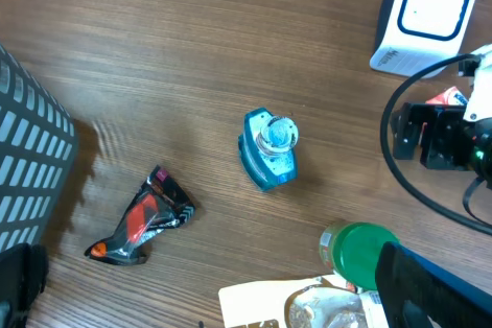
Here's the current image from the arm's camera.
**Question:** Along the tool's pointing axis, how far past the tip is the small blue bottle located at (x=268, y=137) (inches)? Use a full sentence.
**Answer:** For the fingertips to be even with the small blue bottle located at (x=268, y=137), the arm must advance 7.1 in.

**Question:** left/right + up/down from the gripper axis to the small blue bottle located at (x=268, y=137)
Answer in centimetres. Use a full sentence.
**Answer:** The alignment correction needed for the small blue bottle located at (x=268, y=137) in the end effector's frame is 5.0 cm right and 4.7 cm down.

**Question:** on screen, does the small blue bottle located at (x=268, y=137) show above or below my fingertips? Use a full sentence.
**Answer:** The small blue bottle located at (x=268, y=137) appears above the fingertips in the frame.

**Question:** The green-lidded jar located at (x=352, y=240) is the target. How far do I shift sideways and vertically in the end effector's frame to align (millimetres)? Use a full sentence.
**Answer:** To center the green-lidded jar located at (x=352, y=240) on the tool axis, the gripper moves 147 mm right and 170 mm down.

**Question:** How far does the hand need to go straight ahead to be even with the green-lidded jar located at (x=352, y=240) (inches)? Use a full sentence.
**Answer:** Along the tool axis, the green-lidded jar located at (x=352, y=240) sits beyond the tool tip by 7.6 in.

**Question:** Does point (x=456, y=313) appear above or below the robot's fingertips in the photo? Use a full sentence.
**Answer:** In the photo, point (x=456, y=313) is below the robot's fingertips.

